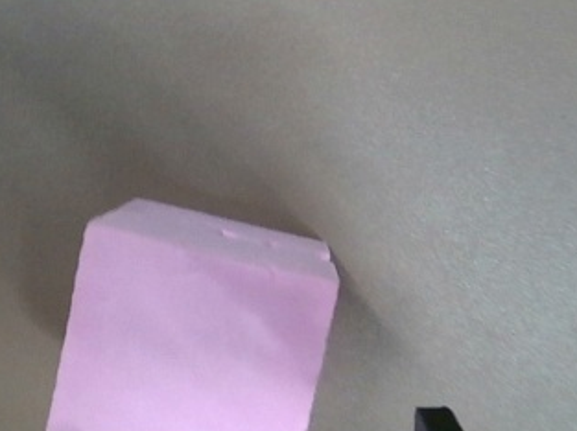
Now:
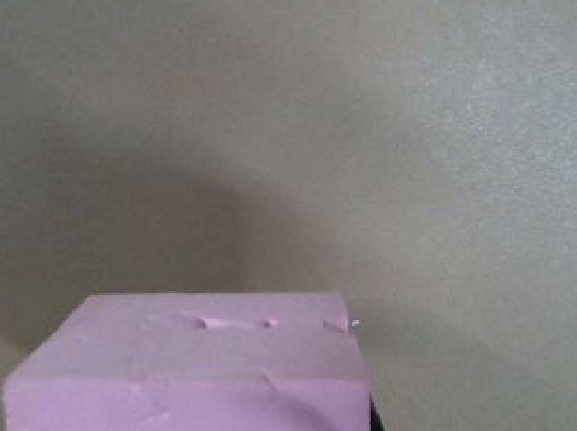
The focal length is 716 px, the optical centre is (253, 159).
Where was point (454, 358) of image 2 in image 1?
[397, 406]
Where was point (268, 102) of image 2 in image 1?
[292, 111]
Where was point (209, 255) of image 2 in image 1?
hidden
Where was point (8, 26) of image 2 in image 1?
out of view
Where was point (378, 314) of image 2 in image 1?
[338, 343]
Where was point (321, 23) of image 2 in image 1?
[363, 52]
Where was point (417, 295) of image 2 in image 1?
[379, 335]
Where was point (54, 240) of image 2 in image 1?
[43, 185]
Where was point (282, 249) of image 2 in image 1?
hidden
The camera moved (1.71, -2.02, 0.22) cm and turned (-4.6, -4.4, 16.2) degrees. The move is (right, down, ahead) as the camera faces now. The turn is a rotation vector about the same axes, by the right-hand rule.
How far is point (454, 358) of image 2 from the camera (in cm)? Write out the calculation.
Same point in image 1: (397, 406)
Lens distortion: small
With the camera's turn undone = (397, 406) rotated by (4.6, 4.4, -16.2) degrees = (506, 291)
Disparity in y = 291 - 358 = -67 px
Pixels from centre = 291 - 159 = 132 px
Depth = (focal length · move down - pixels from centre · move ahead) / disparity = (716 · (-2.02) - 132 · 0.22) / (-67) = (-1446.32 - 29.04) / (-67) = -1475.36 / (-67) = 22.0 cm
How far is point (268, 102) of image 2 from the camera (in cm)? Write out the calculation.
Same point in image 1: (292, 111)
Lens distortion: small
With the camera's turn undone = (292, 111) rotated by (4.6, 4.4, -16.2) degrees = (324, 36)
Disparity in y = 36 - 102 = -66 px
Pixels from centre = 36 - 159 = -123 px
Depth = (focal length · move down - pixels from centre · move ahead) / disparity = (716 · (-2.02) - (-123) · 0.22) / (-66) = (-1446.32 - (-27.06)) / (-66) = -1419.26 / (-66) = 21.5 cm
